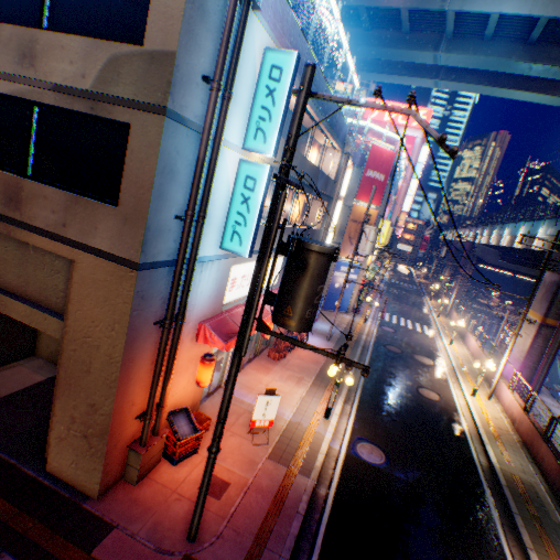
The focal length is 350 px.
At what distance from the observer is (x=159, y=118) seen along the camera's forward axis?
6606 millimetres

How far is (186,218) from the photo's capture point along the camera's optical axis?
774 centimetres

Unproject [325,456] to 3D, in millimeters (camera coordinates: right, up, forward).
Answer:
(1583, -6102, 12111)

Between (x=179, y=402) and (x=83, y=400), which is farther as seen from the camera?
(x=179, y=402)

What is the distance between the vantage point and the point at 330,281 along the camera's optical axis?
28.9 metres

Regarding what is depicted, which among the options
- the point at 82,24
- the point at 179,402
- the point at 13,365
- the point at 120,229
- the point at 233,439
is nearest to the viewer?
the point at 120,229

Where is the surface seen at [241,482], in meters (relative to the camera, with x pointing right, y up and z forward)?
(-1.06, -5.68, 9.90)

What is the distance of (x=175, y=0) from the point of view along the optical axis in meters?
6.22

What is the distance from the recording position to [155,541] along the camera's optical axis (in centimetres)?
773

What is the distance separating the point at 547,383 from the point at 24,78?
59.0 m

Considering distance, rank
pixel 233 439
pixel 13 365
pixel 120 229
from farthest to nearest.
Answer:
1. pixel 13 365
2. pixel 233 439
3. pixel 120 229

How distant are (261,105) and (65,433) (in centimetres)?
945

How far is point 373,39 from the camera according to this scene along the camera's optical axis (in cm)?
3201

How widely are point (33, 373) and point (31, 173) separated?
7.57 meters

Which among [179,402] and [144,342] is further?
[179,402]

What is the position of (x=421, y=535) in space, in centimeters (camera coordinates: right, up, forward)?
(403, -726, 993)

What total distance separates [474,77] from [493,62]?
16.9 ft

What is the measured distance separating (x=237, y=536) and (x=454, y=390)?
16.8m

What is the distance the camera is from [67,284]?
337 inches

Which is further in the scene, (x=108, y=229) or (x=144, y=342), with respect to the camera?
(x=144, y=342)

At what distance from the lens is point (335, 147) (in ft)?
64.4

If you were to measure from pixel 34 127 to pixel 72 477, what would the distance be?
812 cm

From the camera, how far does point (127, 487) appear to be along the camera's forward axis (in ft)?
29.0
